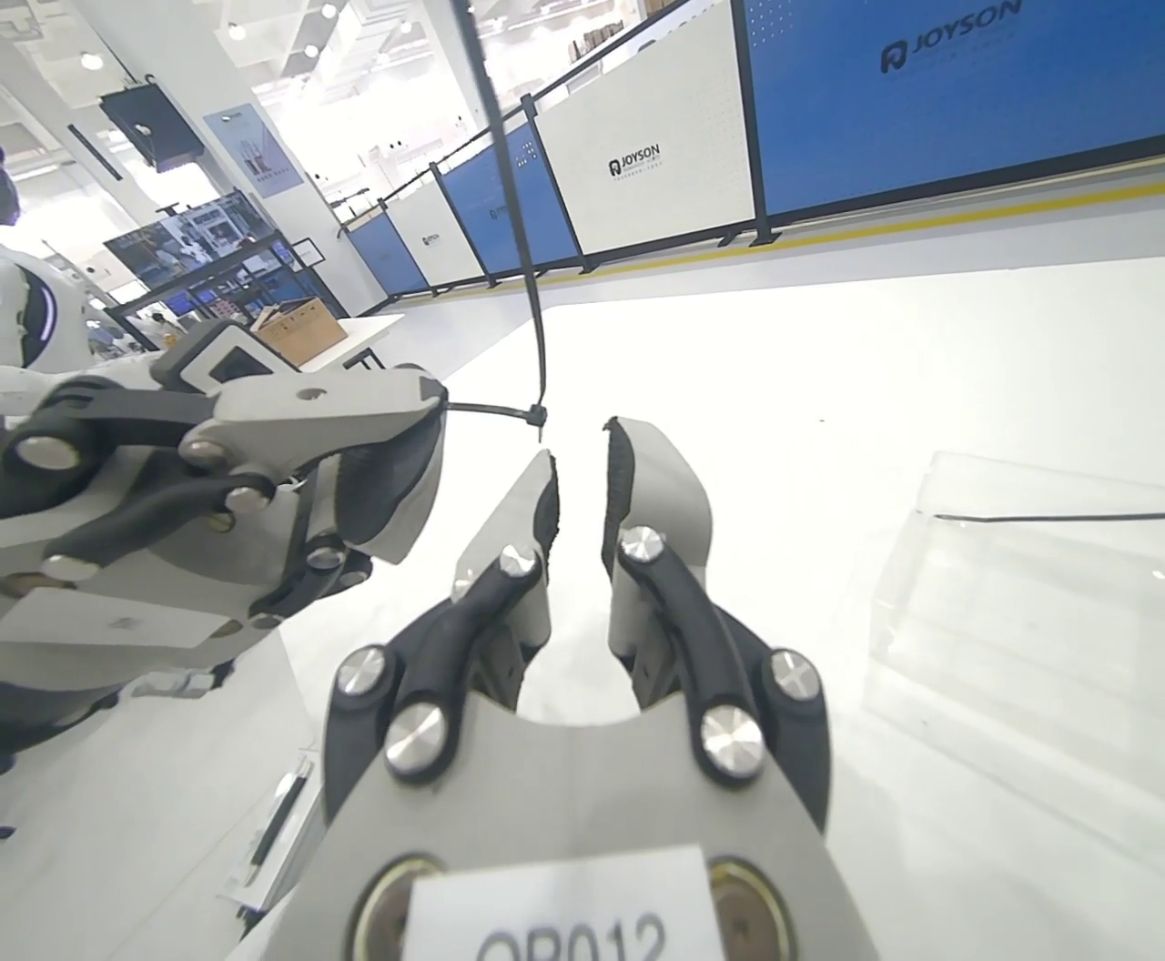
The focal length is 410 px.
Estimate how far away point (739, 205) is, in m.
2.19
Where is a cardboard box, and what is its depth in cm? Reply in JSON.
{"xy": [297, 328], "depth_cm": 139.3}
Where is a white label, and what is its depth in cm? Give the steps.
Pixel: (644, 905)
Endpoints: (410, 903), (712, 903)
Apparent size = 712 - 410 = 302 px
Real size ≈ 3.3 cm
Depth = focal length * real size / apparent size = 410 * 3.3 / 302 = 4.5 cm
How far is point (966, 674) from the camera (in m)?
0.16
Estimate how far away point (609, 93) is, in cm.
219.6
